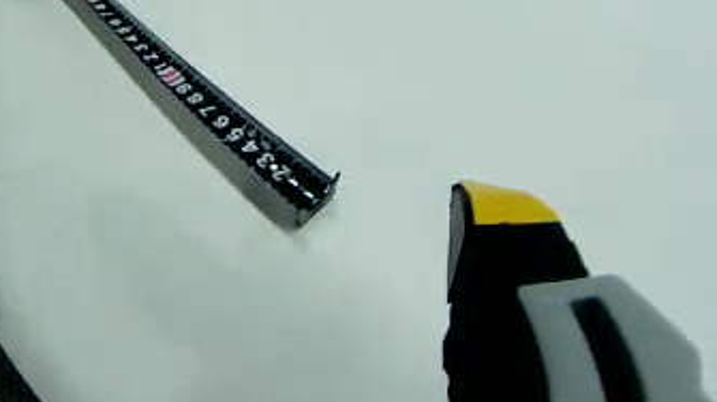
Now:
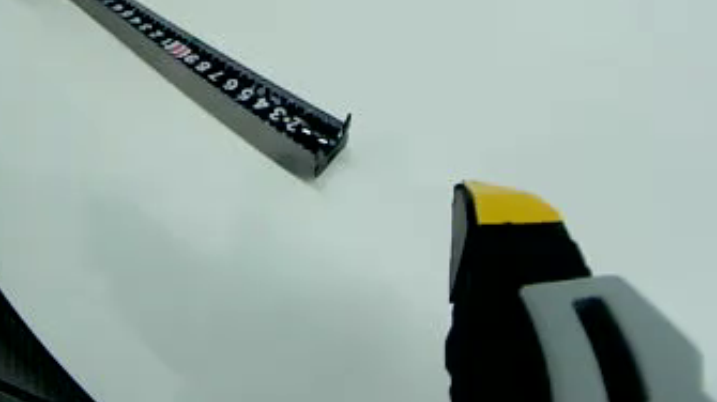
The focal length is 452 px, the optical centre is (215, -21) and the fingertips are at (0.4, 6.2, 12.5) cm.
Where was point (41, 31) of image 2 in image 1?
[39, 34]
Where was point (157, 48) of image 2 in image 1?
[150, 72]
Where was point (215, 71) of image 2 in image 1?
[206, 105]
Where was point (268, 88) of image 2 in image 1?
[259, 131]
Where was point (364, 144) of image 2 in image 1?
[352, 198]
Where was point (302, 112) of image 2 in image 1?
[291, 161]
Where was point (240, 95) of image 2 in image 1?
[229, 135]
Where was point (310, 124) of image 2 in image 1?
[297, 175]
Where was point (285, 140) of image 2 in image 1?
[269, 189]
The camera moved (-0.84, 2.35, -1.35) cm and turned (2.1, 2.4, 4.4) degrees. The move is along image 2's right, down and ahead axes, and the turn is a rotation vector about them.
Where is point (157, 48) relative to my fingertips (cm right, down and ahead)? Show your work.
In image 1: (150, 72)
Lens distortion: small
Without the rotation = (150, 72) rotated by (-2.1, -2.4, -4.4) degrees = (138, 96)
Disparity in y = 96 − 48 = 48 px
Pixels from centre = 96 − (-21) = 117 px
Depth = (focal length × move down − pixels from centre × move ahead) ÷ disparity = (452 × 2.35 − 117 × (-1.35)) ÷ 48 = (1062.2 − (-157.95)) ÷ 48 = 1220.15 ÷ 48 = 25.4 cm
Right of the camera = (x − centre x) × depth ÷ focal length = (157 − 215) × 25.4 ÷ 452 = -3.3 cm
Down from the camera = (y − centre y) × depth ÷ focal length = (48 − (-21)) × 25.4 ÷ 452 = 3.9 cm
Offset = (right, down, depth) − fingertips = (-3.3, 3.9, 25.4) − (0.4, 6.2, 12.5) = (-3.7, -2.3, 12.9) cm
Between the fingers? no
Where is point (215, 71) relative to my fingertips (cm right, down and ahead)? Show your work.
In image 1: (206, 105)
Lens distortion: small
Without the rotation = (206, 105) rotated by (-2.1, -2.4, -4.4) degrees = (197, 124)
Disparity in y = 124 − 71 = 53 px
Pixels from centre = 124 − (-21) = 145 px
Depth = (focal length × move down − pixels from centre × move ahead) ÷ disparity = (452 × 2.35 − 145 × (-1.35)) ÷ 53 = (1062.2 − (-195.75)) ÷ 53 = 1257.95 ÷ 53 = 23.7 cm
Right of the camera = (x − centre x) × depth ÷ focal length = (215 − 215) × 23.7 ÷ 452 = 0.0 cm
Down from the camera = (y − centre y) × depth ÷ focal length = (71 − (-21)) × 23.7 ÷ 452 = 4.8 cm
Offset = (right, down, depth) − fingertips = (0.0, 4.8, 23.7) − (0.4, 6.2, 12.5) = (-0.4, -1.4, 11.2) cm
Between the fingers? no
